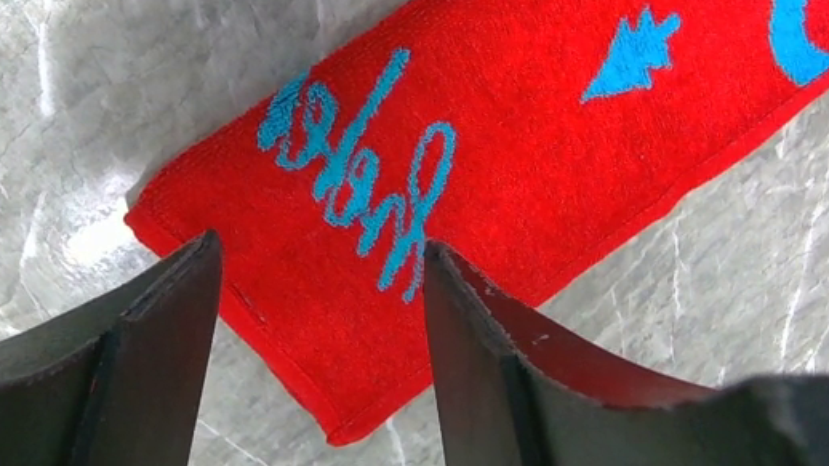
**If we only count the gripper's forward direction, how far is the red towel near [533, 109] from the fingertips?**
69 millimetres

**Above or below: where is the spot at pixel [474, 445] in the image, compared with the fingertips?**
below

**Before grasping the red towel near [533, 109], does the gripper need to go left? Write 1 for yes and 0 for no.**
0

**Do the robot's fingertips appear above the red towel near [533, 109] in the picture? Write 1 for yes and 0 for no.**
0

